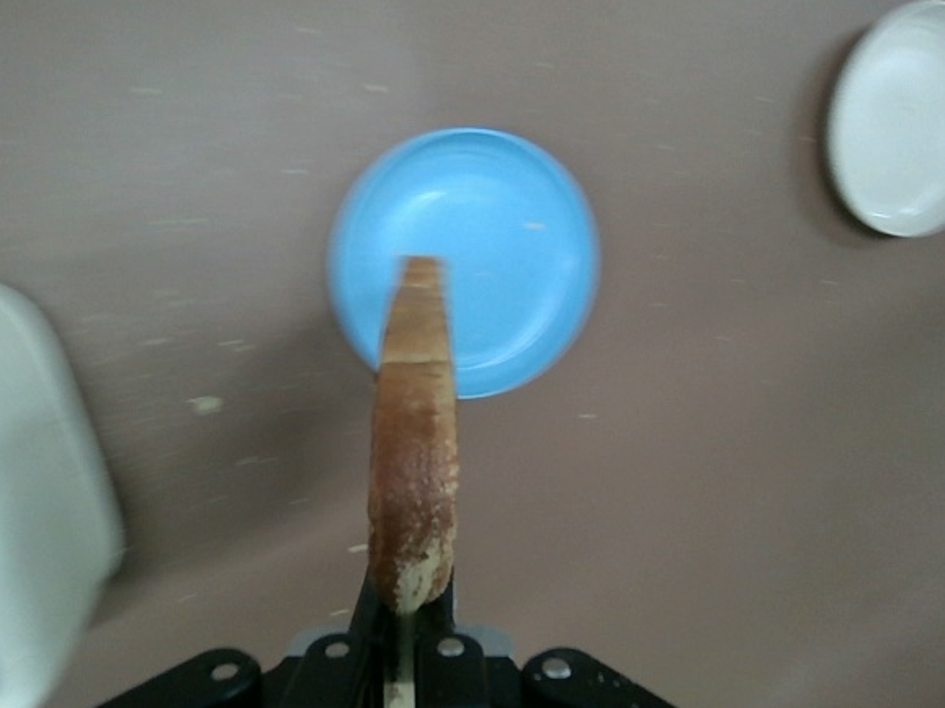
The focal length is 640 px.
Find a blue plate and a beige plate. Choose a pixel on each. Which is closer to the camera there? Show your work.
Blue plate: at (463, 260), depth ≈ 48.4 cm
Beige plate: at (903, 113), depth ≈ 57.9 cm
Depths: 48.4 < 57.9
Answer: blue plate
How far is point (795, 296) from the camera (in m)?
0.595
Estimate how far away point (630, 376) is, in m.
0.560
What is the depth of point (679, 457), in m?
0.594
